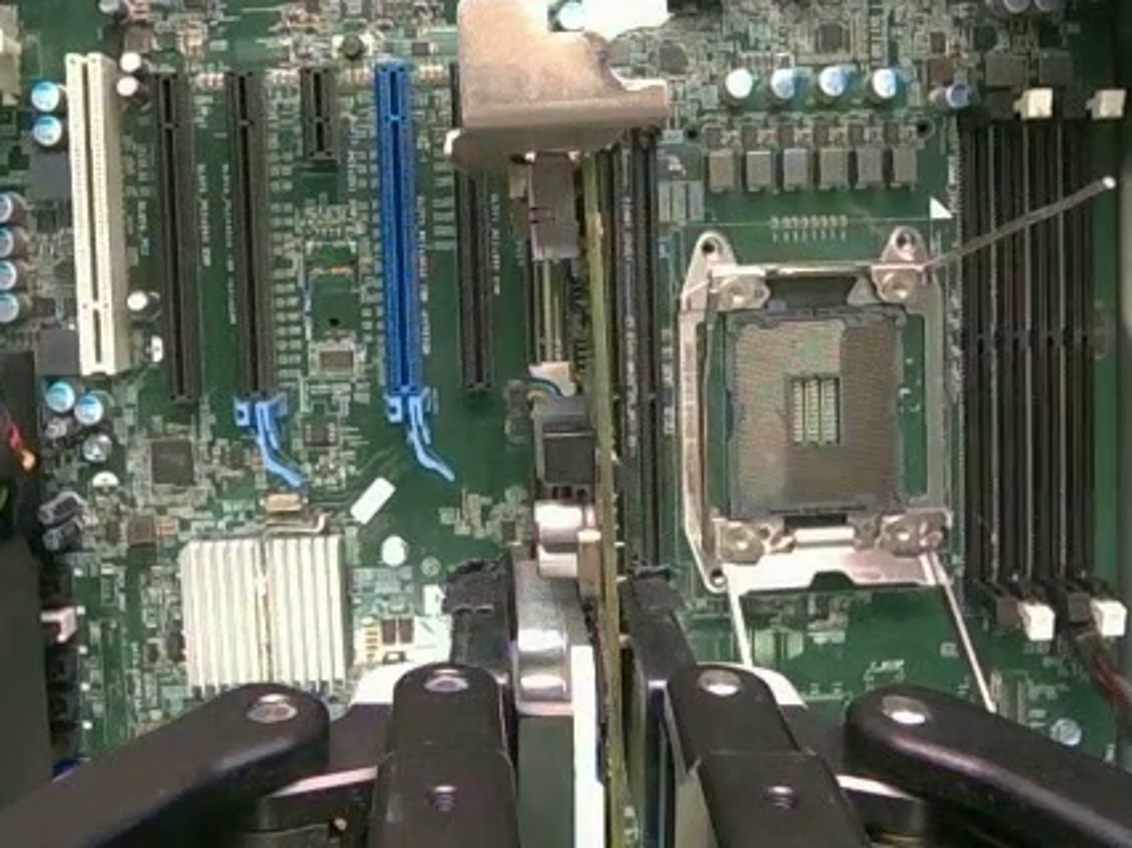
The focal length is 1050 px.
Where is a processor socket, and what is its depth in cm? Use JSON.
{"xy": [817, 408], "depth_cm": 29.8}
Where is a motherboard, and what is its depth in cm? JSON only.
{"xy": [341, 304], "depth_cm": 29.4}
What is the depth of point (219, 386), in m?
0.29
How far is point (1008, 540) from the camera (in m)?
0.30
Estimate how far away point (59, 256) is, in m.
0.29
